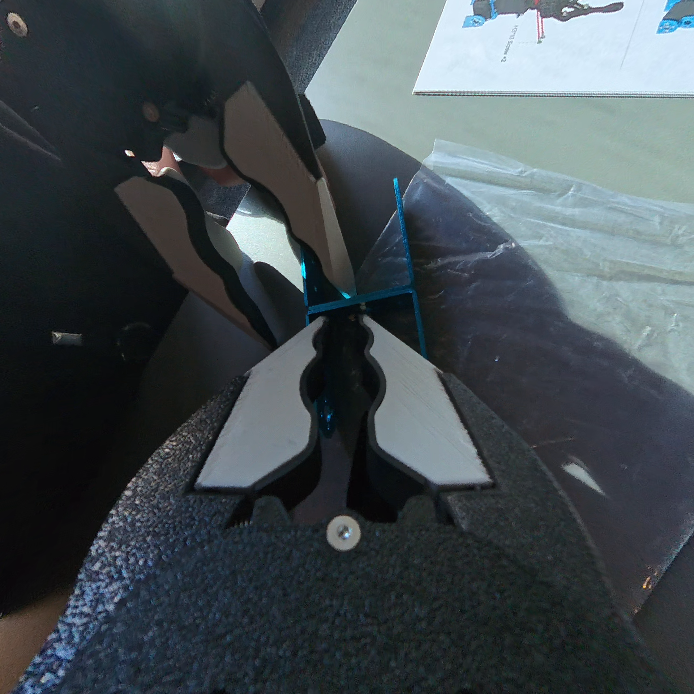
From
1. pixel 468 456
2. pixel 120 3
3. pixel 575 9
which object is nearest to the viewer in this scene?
pixel 468 456

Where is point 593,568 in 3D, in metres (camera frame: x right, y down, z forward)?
(0.043, 0.038, 0.050)

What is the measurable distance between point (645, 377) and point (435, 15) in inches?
9.37

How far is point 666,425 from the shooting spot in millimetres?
118

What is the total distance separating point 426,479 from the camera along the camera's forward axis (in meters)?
0.064

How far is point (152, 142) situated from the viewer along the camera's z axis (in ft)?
0.405

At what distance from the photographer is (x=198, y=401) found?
19.3cm

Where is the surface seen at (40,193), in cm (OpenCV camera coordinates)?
(-16.9, -8.4, 16.1)

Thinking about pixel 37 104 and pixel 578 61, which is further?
pixel 578 61

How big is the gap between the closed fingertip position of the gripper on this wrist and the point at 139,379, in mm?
167

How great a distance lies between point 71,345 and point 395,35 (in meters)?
0.282

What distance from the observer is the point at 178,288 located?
0.223m

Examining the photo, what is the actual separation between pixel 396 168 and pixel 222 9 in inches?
4.13

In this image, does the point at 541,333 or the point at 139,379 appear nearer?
the point at 541,333

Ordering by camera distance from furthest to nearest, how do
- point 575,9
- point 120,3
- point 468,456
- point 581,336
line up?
point 575,9, point 581,336, point 120,3, point 468,456

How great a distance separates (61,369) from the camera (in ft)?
0.569

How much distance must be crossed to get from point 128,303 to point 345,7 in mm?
1690

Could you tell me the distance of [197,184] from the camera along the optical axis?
0.226 metres

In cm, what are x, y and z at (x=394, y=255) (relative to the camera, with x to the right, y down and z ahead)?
(2.7, -5.2, 16.7)

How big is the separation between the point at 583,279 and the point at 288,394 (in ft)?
0.471

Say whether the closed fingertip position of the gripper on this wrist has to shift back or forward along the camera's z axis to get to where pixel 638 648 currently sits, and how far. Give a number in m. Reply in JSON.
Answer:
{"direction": "back", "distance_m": 0.110}

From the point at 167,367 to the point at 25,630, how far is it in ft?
0.703

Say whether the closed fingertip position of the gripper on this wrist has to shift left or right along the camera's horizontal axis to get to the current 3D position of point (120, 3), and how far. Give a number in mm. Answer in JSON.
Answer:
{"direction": "left", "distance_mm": 74}

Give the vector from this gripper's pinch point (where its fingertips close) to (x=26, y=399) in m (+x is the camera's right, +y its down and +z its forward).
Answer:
(-0.177, 0.045, 0.009)

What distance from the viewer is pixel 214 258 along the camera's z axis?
0.150m

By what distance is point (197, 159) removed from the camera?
14.2 centimetres

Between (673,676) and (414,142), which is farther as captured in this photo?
(414,142)
